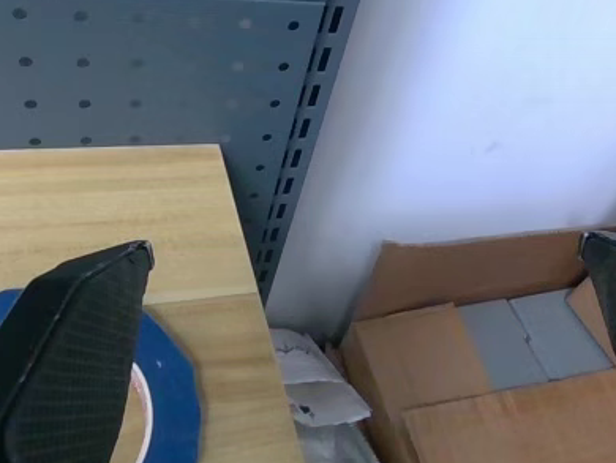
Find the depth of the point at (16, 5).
In this image, the depth of the point at (16, 5) is roughly 11.0 inches.
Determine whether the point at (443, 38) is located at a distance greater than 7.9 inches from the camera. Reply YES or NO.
YES.
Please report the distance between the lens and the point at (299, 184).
The distance between the lens and the point at (299, 184) is 18.3 inches.
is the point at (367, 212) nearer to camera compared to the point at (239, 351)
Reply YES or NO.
NO.
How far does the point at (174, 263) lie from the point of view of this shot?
The point at (174, 263) has a depth from the camera of 12.7 inches.
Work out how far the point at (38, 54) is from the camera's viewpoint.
From the lens, the point at (38, 54) is about 12.0 inches away.
